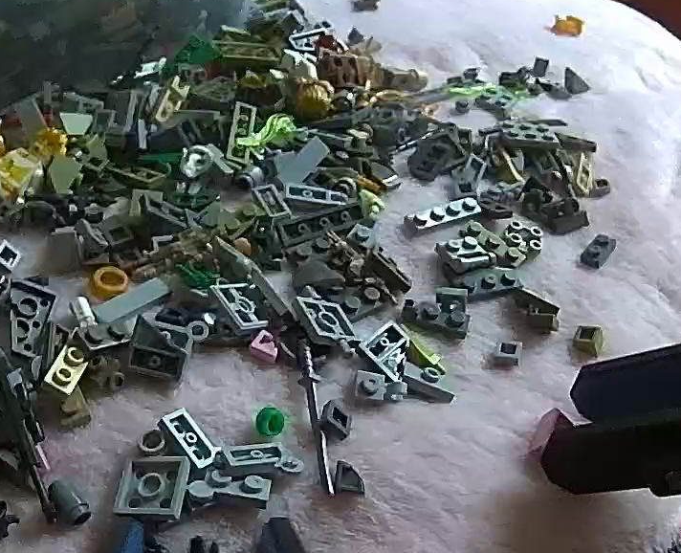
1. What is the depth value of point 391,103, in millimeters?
About 301 mm.
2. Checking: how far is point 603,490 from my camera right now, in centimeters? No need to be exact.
Roughly 17 cm.
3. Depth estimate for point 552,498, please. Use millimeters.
Looks like 181 mm.
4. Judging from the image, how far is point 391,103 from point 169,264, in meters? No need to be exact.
Estimated: 0.13 m.
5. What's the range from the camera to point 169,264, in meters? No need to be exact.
Somewhere near 0.22 m.
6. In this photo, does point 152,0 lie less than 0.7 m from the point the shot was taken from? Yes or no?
yes
